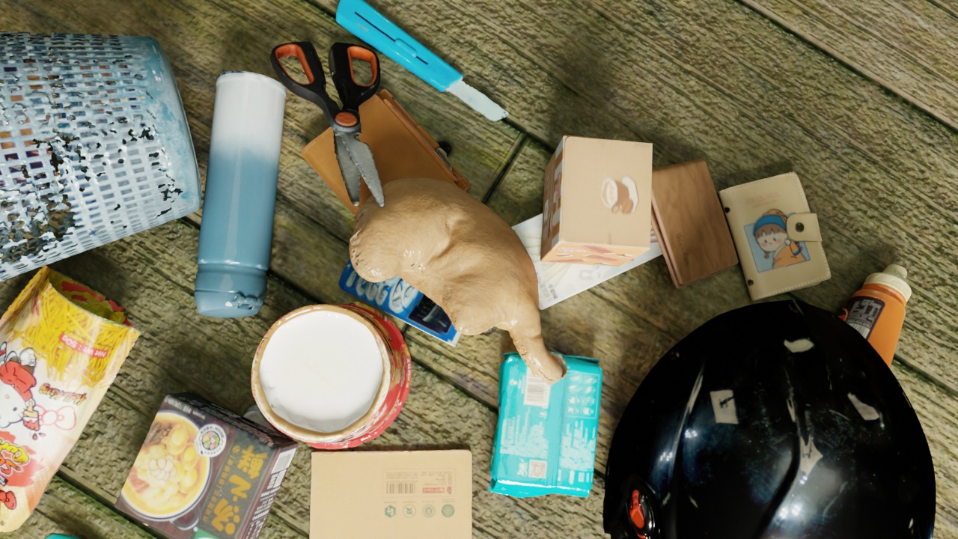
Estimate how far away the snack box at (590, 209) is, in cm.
60.6
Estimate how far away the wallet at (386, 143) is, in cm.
65.8
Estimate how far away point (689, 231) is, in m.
0.644
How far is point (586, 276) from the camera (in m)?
0.652
